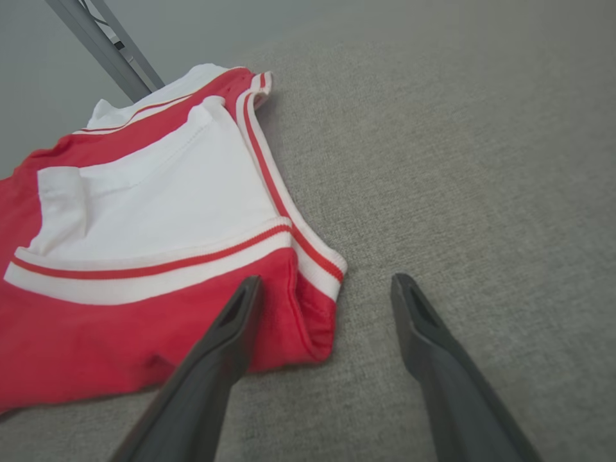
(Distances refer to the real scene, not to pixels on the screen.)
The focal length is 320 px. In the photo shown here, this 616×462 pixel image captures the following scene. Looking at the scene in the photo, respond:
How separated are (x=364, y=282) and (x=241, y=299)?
0.043m

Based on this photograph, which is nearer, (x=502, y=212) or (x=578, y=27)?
(x=502, y=212)

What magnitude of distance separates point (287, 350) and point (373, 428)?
33mm

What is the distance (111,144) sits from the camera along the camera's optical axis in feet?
0.748

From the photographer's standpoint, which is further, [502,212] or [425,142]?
[425,142]

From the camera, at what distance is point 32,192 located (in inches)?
8.65

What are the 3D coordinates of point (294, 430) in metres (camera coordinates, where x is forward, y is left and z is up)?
(0.090, 0.004, -0.060)

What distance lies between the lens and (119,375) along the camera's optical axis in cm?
11.1

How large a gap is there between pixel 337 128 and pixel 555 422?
5.89 inches

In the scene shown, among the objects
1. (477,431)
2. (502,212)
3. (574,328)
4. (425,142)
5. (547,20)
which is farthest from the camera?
(547,20)

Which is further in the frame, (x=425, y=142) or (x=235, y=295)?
(x=425, y=142)

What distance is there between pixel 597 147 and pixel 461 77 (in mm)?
76

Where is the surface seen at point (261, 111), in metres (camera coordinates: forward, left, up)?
(0.217, 0.030, 0.079)

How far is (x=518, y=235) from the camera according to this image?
0.330ft

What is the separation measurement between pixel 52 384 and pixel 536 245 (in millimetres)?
179

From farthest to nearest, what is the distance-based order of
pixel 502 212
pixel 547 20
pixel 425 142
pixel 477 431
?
pixel 547 20, pixel 425 142, pixel 502 212, pixel 477 431

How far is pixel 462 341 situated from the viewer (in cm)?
8.8

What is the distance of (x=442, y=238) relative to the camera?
109 mm

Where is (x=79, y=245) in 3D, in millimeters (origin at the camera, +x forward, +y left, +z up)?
(163, 115, -7)

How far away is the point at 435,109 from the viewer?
0.499 feet

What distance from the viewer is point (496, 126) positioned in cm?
13.2

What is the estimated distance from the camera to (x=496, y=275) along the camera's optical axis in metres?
0.096

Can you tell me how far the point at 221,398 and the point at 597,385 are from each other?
94 mm
